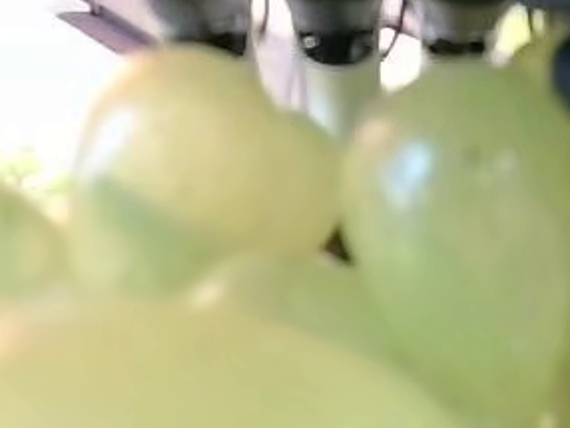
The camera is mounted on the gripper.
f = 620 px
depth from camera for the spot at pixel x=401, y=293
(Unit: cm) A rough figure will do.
roughly 7 centimeters
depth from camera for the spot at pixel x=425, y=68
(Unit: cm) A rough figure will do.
roughly 9 centimeters
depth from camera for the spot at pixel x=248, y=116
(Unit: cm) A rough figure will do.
roughly 9 centimeters
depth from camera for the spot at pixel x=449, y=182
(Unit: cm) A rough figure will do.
roughly 7 centimeters
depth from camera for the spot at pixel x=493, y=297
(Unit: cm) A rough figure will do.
roughly 7 centimeters
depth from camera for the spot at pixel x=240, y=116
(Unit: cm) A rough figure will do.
roughly 9 centimeters
